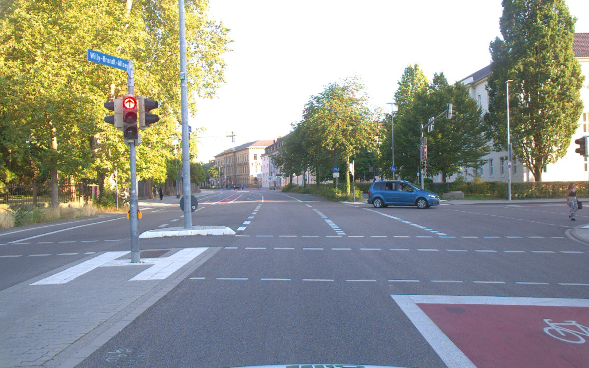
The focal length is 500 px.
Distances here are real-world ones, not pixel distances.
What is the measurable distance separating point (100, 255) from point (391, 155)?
145ft

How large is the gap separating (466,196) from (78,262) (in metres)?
35.8

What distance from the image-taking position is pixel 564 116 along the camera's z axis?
4129 cm

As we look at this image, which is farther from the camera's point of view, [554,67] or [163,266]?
[554,67]

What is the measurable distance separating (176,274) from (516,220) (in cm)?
1711

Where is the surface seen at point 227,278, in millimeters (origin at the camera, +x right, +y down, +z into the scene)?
(-1159, 1507, 7993)

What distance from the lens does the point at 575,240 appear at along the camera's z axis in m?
14.0

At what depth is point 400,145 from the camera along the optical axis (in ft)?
164

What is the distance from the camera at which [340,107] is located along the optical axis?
4164cm

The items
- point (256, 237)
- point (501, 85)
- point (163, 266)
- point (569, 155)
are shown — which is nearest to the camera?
point (163, 266)

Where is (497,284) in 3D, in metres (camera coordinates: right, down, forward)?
(3.08, 1.53, 7.69)

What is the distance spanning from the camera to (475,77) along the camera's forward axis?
69.1m

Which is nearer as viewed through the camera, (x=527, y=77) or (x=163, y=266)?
(x=163, y=266)

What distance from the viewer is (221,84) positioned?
42830mm

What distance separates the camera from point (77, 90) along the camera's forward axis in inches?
1135

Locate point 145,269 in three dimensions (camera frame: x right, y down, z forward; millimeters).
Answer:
(-2829, 1548, 9106)

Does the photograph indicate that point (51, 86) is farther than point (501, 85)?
No

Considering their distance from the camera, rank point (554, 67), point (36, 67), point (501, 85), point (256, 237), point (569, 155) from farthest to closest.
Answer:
point (569, 155), point (501, 85), point (554, 67), point (36, 67), point (256, 237)

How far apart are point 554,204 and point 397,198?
9.71 m

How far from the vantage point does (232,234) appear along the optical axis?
1529 cm

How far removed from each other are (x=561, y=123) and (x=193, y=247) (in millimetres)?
35059

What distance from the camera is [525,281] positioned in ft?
26.5

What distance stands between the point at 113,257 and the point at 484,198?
33.2 m
